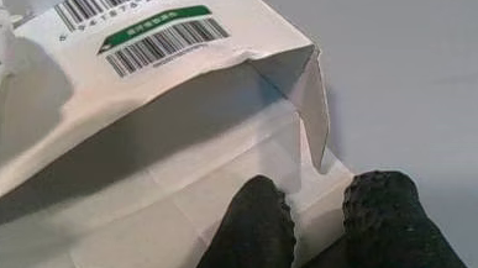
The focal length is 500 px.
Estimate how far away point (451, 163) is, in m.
0.12
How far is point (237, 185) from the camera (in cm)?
11.4
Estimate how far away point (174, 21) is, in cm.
11.3
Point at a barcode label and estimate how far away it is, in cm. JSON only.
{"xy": [163, 45], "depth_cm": 10.8}
